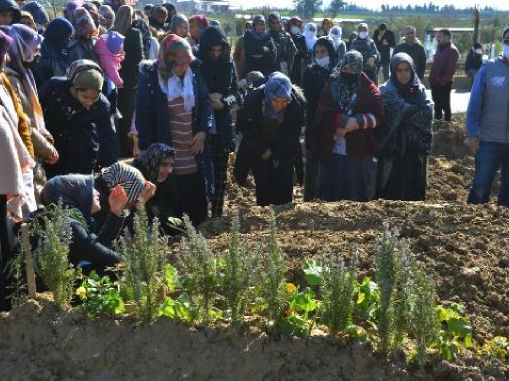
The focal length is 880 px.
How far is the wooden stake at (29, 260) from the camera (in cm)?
395.7
